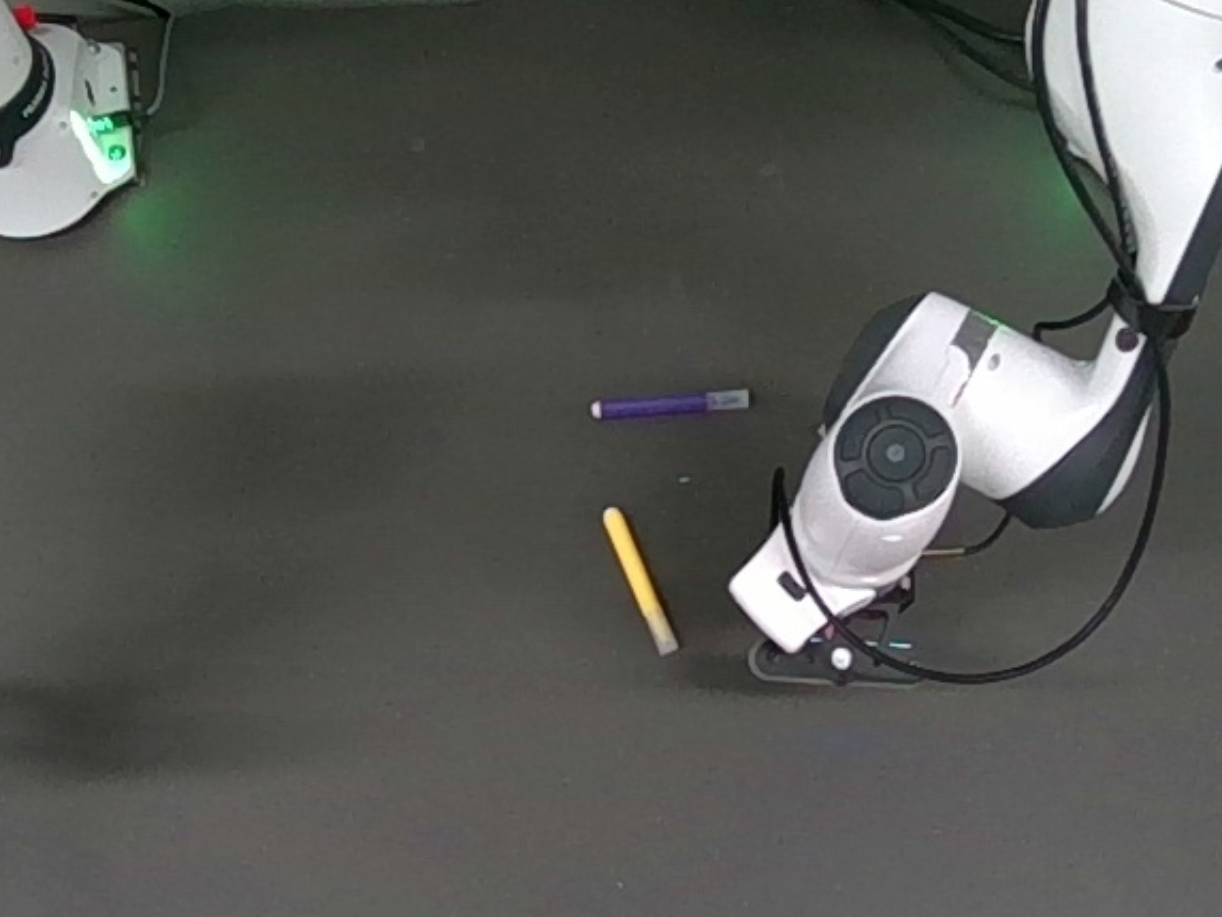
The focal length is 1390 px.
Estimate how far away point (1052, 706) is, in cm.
107.2
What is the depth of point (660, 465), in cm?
116.0
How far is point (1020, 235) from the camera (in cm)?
122.0
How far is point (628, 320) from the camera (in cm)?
120.2
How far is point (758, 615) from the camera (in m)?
0.912
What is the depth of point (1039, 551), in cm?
111.5
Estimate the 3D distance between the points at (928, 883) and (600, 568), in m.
0.353
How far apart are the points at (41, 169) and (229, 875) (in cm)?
63.8
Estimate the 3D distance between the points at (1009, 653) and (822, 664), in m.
0.232
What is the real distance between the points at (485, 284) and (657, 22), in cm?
32.7
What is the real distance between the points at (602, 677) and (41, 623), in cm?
46.0
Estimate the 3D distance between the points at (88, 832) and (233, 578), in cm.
23.0
